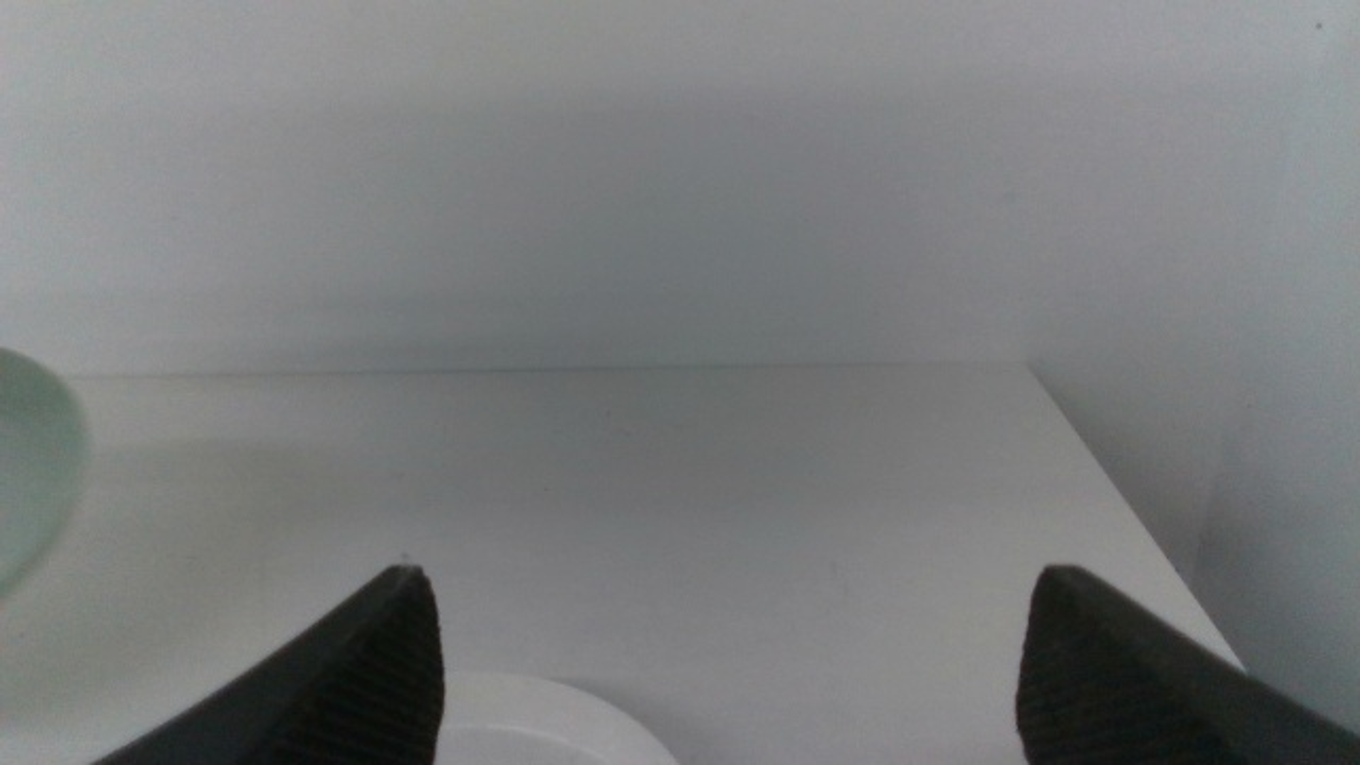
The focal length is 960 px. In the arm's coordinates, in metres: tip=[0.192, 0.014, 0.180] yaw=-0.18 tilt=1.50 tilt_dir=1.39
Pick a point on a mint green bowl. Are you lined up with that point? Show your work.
Mint green bowl: pixel (45, 443)
Going straight down, the gripper lands: below the picture
Gap right in the picture ≈ -0.290 m
Gap up in the picture ≈ 0.284 m
Picture right, in the arm's axes = (cos(yaw), sin(yaw)) = (cos(-0.18), sin(-0.18)) = (0.984, -0.179)
Picture up, in the arm's axes = (-sin(yaw), cos(yaw)) = (0.179, 0.984)
Move = gap right × picture right + gap up × picture up = -0.290 × (0.984, -0.179) + 0.284 × (0.179, 0.984) = (-0.235, 0.331) m
New position = tip + move = (0.192, 0.014) + (-0.235, 0.331) = (-0.043, 0.345) m
Distance to move = √((-0.235)² + 0.331²) = 0.406 m
Lined up (within 0.02 m)? 0.406 ≥ 0.02, so no
